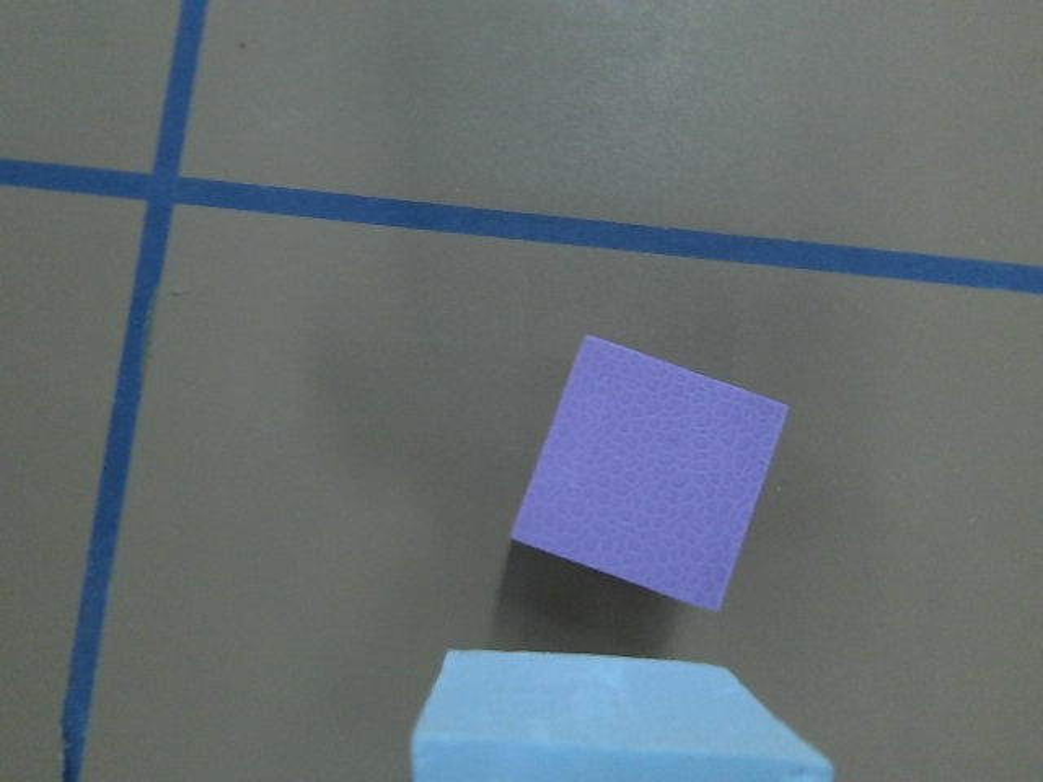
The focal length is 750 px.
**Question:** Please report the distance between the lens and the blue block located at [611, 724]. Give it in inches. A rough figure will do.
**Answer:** 5 inches

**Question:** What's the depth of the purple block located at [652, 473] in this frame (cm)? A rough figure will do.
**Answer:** 21 centimeters

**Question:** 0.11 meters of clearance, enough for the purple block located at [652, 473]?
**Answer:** yep

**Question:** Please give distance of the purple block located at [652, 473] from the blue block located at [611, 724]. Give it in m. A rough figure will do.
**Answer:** 0.10 meters

